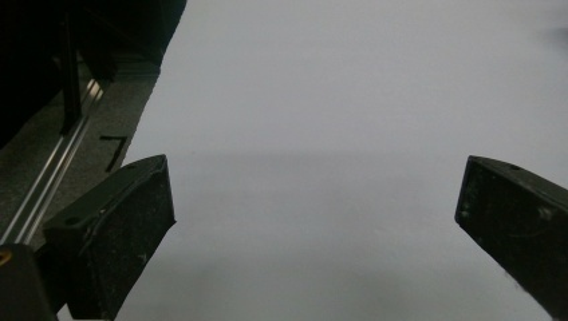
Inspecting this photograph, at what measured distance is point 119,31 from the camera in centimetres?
107.3

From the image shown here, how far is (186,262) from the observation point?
5.12 inches

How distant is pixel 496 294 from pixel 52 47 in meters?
1.37

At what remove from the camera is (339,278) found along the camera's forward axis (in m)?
0.12

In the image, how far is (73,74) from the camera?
1.06 m

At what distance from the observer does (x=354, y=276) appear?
0.13 metres

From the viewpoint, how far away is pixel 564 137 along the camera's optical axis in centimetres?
17.5

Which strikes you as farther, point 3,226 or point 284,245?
point 3,226

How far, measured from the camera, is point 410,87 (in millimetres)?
205

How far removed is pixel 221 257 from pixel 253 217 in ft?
0.08

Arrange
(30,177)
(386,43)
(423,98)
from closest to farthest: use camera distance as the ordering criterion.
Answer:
(423,98)
(386,43)
(30,177)

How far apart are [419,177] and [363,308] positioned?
77 millimetres

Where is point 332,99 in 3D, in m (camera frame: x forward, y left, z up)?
(0.197, -0.033, 0.042)

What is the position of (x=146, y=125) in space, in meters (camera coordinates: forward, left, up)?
(0.183, 0.087, 0.023)

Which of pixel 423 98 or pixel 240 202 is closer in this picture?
pixel 240 202

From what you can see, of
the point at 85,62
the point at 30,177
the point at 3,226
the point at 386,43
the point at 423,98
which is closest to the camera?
the point at 423,98

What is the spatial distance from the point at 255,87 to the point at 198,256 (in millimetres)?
121

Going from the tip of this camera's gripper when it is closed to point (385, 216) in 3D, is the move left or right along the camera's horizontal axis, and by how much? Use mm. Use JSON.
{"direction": "right", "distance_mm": 40}

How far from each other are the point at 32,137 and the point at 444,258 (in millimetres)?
1436

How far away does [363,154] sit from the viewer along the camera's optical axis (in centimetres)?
16.8

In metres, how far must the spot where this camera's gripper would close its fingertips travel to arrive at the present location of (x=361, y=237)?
0.05

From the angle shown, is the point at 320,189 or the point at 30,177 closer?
the point at 320,189

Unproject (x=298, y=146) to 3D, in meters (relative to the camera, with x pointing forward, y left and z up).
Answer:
(0.172, -0.008, 0.008)

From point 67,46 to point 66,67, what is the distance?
0.252ft

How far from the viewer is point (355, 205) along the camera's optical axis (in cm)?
14.7

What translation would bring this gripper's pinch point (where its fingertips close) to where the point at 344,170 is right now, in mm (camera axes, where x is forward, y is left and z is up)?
(49, -24, -3)

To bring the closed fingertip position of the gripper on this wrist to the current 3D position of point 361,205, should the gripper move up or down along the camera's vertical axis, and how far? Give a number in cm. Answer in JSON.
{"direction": "down", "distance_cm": 2.1}
